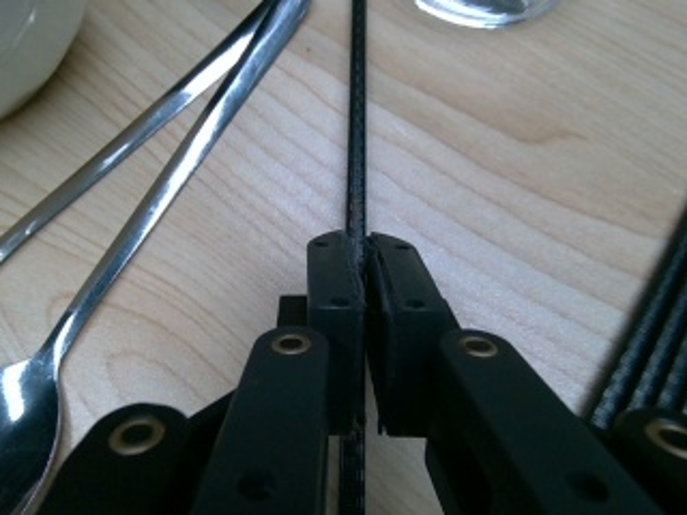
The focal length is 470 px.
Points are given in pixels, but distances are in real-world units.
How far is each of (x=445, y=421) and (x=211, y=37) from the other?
0.432 ft

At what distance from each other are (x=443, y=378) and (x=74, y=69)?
0.454 ft

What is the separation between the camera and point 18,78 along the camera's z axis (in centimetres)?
11.2

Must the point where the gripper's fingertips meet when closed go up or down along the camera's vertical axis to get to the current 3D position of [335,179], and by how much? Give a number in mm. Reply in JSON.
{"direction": "up", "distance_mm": 28}

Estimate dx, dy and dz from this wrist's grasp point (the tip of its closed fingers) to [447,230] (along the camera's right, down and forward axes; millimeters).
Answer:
(25, -14, 12)

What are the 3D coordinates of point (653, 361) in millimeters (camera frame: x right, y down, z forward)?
(73, 24, 113)

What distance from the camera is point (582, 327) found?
118mm

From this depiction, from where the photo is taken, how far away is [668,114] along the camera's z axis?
0.475 feet

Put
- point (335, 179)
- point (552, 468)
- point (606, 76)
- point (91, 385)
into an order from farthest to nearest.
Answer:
1. point (606, 76)
2. point (335, 179)
3. point (91, 385)
4. point (552, 468)

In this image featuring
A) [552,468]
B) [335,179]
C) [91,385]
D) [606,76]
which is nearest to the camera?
[552,468]

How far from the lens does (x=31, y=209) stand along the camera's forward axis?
11.8 centimetres

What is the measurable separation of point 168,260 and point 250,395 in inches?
2.65

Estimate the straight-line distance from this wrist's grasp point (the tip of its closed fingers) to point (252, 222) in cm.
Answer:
3.2

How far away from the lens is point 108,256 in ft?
0.38

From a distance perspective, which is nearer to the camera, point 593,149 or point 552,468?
point 552,468

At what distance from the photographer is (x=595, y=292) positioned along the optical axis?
0.12 m

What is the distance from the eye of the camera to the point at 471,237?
0.12 meters

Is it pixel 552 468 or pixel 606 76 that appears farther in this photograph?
pixel 606 76

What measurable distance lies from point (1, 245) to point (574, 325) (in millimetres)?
145

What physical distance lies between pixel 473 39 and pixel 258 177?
8.4cm

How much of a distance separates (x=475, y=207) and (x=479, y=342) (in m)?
0.06

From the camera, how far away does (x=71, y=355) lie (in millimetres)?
106

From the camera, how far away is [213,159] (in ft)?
0.42

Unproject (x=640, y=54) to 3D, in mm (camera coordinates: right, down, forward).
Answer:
(95, -65, 153)

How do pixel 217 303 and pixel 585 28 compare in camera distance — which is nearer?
pixel 217 303

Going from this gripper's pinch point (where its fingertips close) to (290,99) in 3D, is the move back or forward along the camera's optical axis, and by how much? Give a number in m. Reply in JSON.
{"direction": "forward", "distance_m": 0.025}

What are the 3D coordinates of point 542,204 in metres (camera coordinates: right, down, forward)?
(0.054, -0.014, 0.130)
